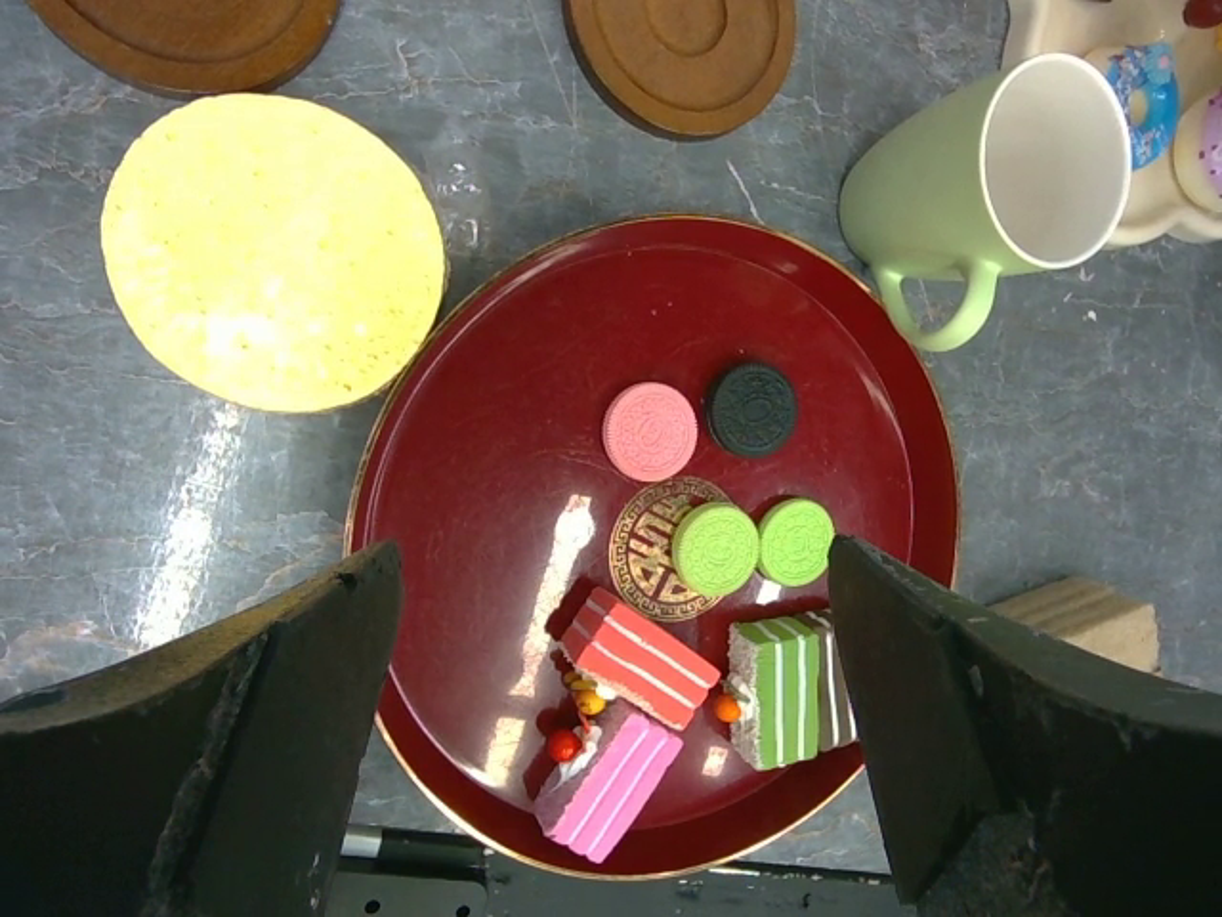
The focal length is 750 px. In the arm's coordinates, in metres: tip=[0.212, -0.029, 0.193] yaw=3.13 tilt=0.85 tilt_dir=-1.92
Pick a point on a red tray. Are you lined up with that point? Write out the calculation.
Red tray: at (489, 478)
Where the gripper would land if lowered straight down: (466, 476)
Error right in the picture ≈ 0.010 m
Error up in the picture ≈ -0.001 m
Picture right, in the arm's axes = (cos(yaw), sin(yaw)) = (cos(3.13), sin(3.13)) = (-1.000, 0.012)
Picture up, in the arm's axes = (-sin(yaw), cos(yaw)) = (-0.012, -1.000)
Move = error right * picture right + error up * picture up = 0.010 * (-1.000, 0.012) + (-0.001) * (-0.012, -1.000) = (-0.010, 0.001) m
Target = tip + move = (0.212, -0.029) + (-0.010, 0.001) = (0.202, -0.028) m
Length of the move = sqrt((-0.010)^2 + 0.001^2) = 0.010 m
Lined up (within 0.02 m)? 0.010 < 0.02, so yes
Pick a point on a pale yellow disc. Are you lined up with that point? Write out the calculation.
Pale yellow disc: at (273, 249)
Where the gripper would land if lowered straight down: (466, 476)
Error right in the picture ≈ -0.070 m
Error up in the picture ≈ 0.083 m
Picture right, in the arm's axes = (cos(yaw), sin(yaw)) = (cos(3.13), sin(3.13)) = (-1.000, 0.012)
Picture up, in the arm's axes = (-sin(yaw), cos(yaw)) = (-0.012, -1.000)
Move = error right * picture right + error up * picture up = -0.070 * (-1.000, 0.012) + 0.083 * (-0.012, -1.000) = (0.069, -0.084) m
Target = tip + move = (0.212, -0.029) + (0.069, -0.084) = (0.281, -0.113) m
Length of the move = sqrt(0.069^2 + (-0.084)^2) = 0.109 m
Lined up (within 0.02 m)? 0.109 >= 0.02, so no
